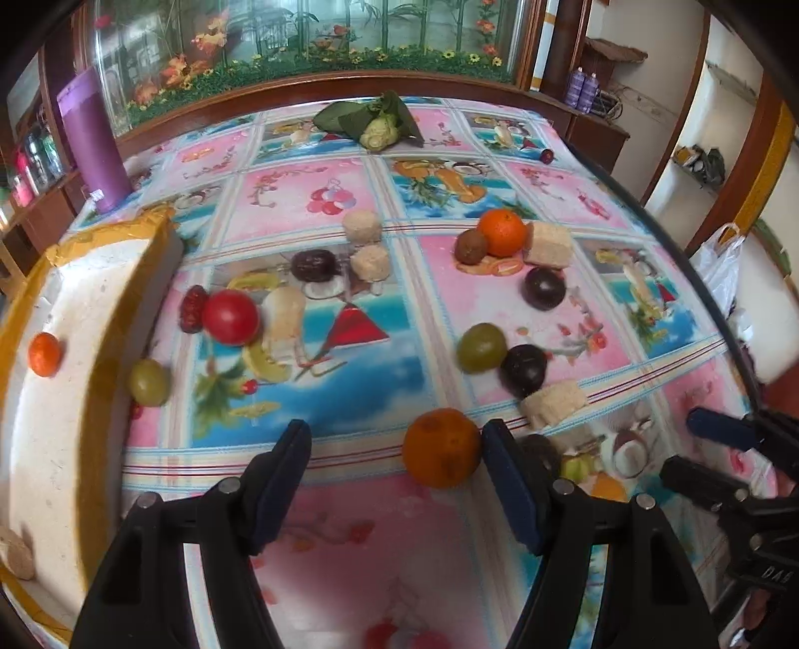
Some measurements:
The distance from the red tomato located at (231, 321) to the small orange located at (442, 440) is 0.112 m.
